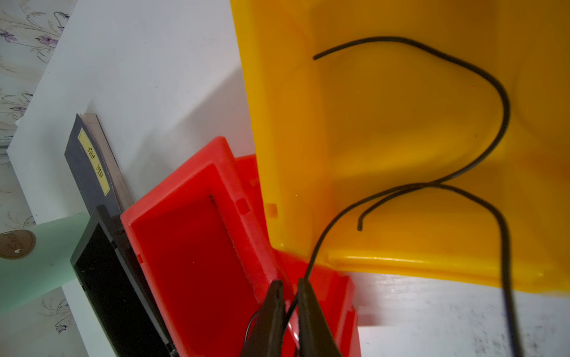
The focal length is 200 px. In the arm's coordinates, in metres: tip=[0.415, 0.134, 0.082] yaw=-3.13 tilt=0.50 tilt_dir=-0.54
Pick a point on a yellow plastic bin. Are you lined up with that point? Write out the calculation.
Yellow plastic bin: pixel (373, 118)
Going straight down, the gripper lands at: (296, 277)
Error right in the picture ~ 0.027 m
Error up in the picture ~ 0.078 m
Picture right, in the arm's axes = (cos(yaw), sin(yaw)) = (cos(-3.13), sin(-3.13)) = (-1.000, -0.012)
Picture up, in the arm's axes = (-sin(yaw), cos(yaw)) = (0.012, -1.000)
Move = error right * picture right + error up * picture up = 0.027 * (-1.000, -0.012) + 0.078 * (0.012, -1.000) = (-0.026, -0.078) m
Target = tip + move = (0.415, 0.134) + (-0.026, -0.078) = (0.389, 0.056) m
Distance to move = sqrt((-0.026)**2 + (-0.078)**2) = 0.082 m
Lined up (within 0.02 m)? 0.082 >= 0.02, so no
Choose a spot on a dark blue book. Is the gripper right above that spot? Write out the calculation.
Dark blue book: pixel (90, 158)
Going straight down, the gripper lands at: (296, 277)
Error right in the picture ~ -0.359 m
Error up in the picture ~ 0.033 m
Picture right, in the arm's axes = (cos(yaw), sin(yaw)) = (cos(-3.13), sin(-3.13)) = (-1.000, -0.012)
Picture up, in the arm's axes = (-sin(yaw), cos(yaw)) = (0.012, -1.000)
Move = error right * picture right + error up * picture up = -0.359 * (-1.000, -0.012) + 0.033 * (0.012, -1.000) = (0.359, -0.029) m
Target = tip + move = (0.415, 0.134) + (0.359, -0.029) = (0.774, 0.105) m
Distance to move = sqrt(0.359**2 + (-0.029)**2) = 0.360 m
Lined up (within 0.02 m)? 0.360 >= 0.02, so no
